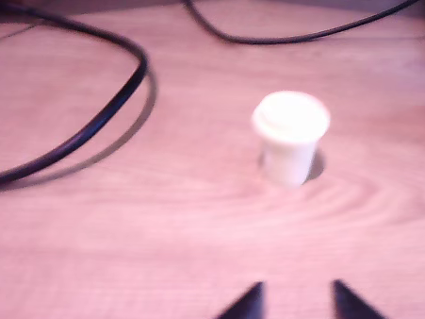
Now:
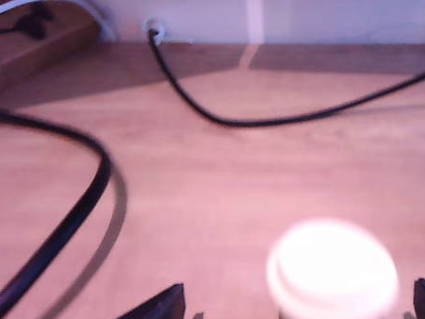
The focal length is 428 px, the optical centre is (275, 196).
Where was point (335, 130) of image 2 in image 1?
[313, 51]
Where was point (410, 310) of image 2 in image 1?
[342, 160]
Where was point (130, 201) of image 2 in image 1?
[159, 87]
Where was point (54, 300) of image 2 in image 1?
[114, 139]
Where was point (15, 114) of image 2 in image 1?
[66, 20]
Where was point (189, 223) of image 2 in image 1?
[202, 104]
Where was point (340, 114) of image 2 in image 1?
[320, 40]
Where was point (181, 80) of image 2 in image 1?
[194, 3]
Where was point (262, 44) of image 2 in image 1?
out of view
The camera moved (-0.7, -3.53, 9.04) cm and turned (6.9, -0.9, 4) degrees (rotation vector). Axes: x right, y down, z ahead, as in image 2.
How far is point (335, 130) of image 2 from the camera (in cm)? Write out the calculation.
Match in image 1: (313, 51)
Lens distortion: small
With the camera's turn undone = (313, 51) rotated by (-6.9, 0.9, -4) degrees = (310, 104)
Parallax in y = 104 - 130 = -26 px
Pixels from centre = 104 - 196 = -92 px
Depth = (focal length × move down - pixels from centre × move ahead) / parallax = (428 × (-3.53) - (-92) × 9.04) / (-26) = (-1510.84 - (-831.68)) / (-26) = -679.16 / (-26) = 26.1 cm
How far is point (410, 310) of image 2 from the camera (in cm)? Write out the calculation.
Match in image 1: (342, 160)
Lens distortion: small
With the camera's turn undone = (342, 160) rotated by (-6.9, 0.9, -4) degrees = (348, 207)
Parallax in y = 207 - 310 = -103 px
Pixels from centre = 207 - 196 = 11 px
Depth = (focal length × move down - pixels from centre × move ahead) / parallax = (428 × (-3.53) - 11 × 9.04) / (-103) = (-1510.84 - 99.44) / (-103) = -1610.28 / (-103) = 15.6 cm
